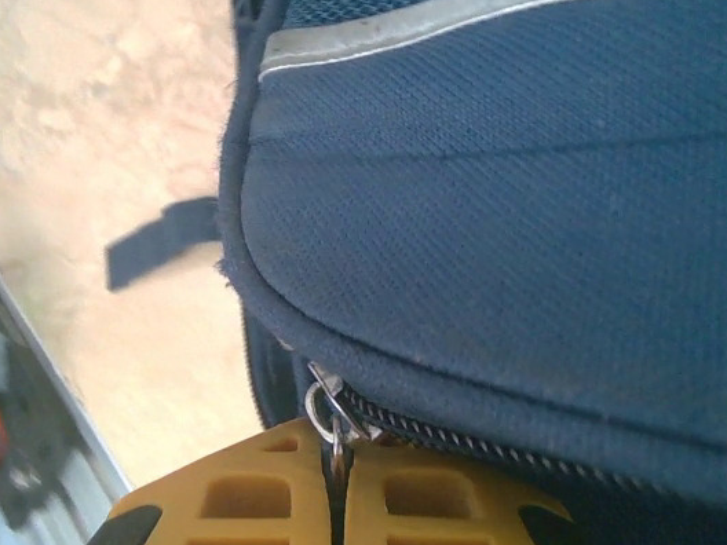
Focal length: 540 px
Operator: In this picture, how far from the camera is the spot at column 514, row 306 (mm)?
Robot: Looks like 74 mm.
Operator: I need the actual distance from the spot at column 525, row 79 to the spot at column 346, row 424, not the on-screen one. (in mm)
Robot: It's about 58 mm.
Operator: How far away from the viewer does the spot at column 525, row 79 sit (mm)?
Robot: 79 mm, roughly.
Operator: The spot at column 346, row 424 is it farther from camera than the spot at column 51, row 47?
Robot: no
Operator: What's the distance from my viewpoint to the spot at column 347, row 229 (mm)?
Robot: The spot at column 347, row 229 sits about 85 mm away.
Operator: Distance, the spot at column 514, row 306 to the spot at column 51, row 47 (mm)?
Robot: It comes to 395 mm.
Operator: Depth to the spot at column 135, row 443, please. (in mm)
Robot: Estimated at 259 mm.
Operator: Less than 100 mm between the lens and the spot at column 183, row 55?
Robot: no
